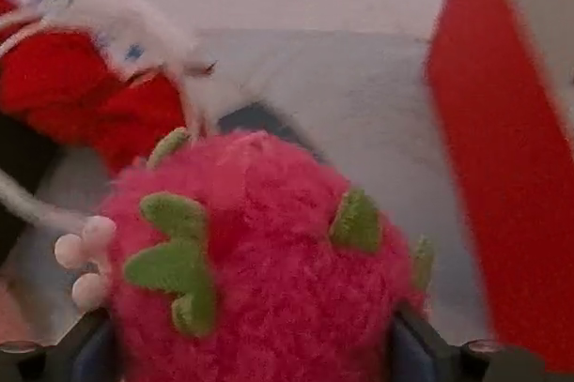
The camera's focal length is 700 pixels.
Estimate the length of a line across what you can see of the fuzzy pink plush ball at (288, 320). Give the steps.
Physical size ~ 5.1 cm
Edges: (119, 334), (391, 312)
Size in pixels = sqrt((391 - 119)**2 + (334 - 312)**2) = 273 px
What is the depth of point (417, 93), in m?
0.383
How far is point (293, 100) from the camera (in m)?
0.370
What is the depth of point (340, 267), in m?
0.125
